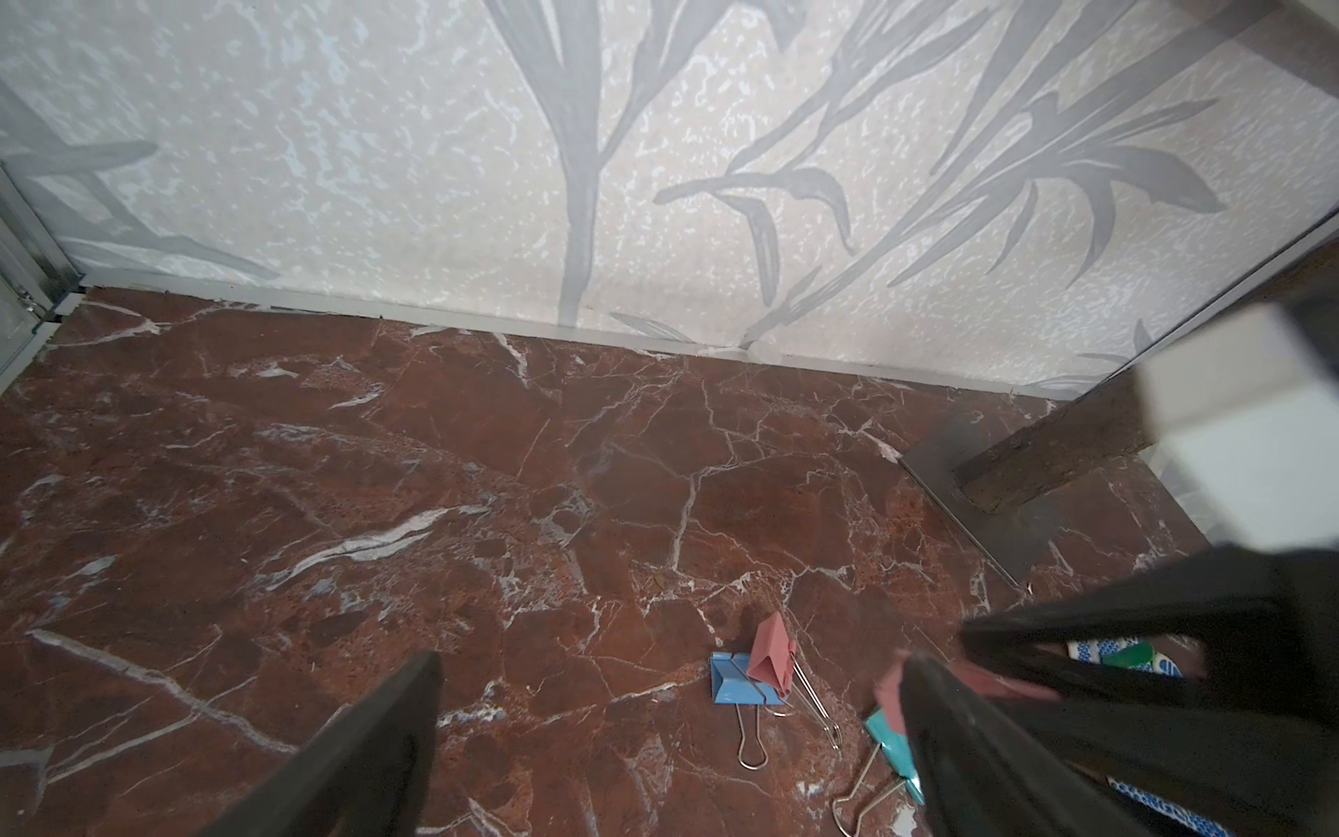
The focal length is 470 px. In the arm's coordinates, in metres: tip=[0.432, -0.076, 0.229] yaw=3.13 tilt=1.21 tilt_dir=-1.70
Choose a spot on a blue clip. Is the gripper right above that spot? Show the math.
Blue clip: at (736, 690)
Where the gripper would land: (551, 790)
Error right in the picture ≈ 0.106 m
Error up in the picture ≈ 0.049 m
Picture right, in the arm's axes = (cos(yaw), sin(yaw)) = (cos(3.13), sin(3.13)) = (-1.000, 0.012)
Picture up, in the arm's axes = (-sin(yaw), cos(yaw)) = (-0.012, -1.000)
Move = error right × picture right + error up × picture up = 0.106 × (-1.000, 0.012) + 0.049 × (-0.012, -1.000) = (-0.107, -0.048) m
Goal = tip + move = (0.432, -0.076) + (-0.107, -0.048) = (0.325, -0.124) m
Distance to move = √((-0.107)² + (-0.048)²) = 0.117 m
Lined up (within 0.02 m)? 0.117 ≥ 0.02, so no
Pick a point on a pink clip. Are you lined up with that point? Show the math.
Pink clip: at (774, 646)
Where the gripper would land: (551, 790)
Error right in the picture ≈ 0.124 m
Error up in the picture ≈ 0.068 m
Picture right, in the arm's axes = (cos(yaw), sin(yaw)) = (cos(3.13), sin(3.13)) = (-1.000, 0.012)
Picture up, in the arm's axes = (-sin(yaw), cos(yaw)) = (-0.012, -1.000)
Move = error right × picture right + error up × picture up = 0.124 × (-1.000, 0.012) + 0.068 × (-0.012, -1.000) = (-0.125, -0.067) m
Goal = tip + move = (0.432, -0.076) + (-0.125, -0.067) = (0.307, -0.143) m
Distance to move = √((-0.125)² + (-0.067)²) = 0.142 m
Lined up (within 0.02 m)? 0.142 ≥ 0.02, so no
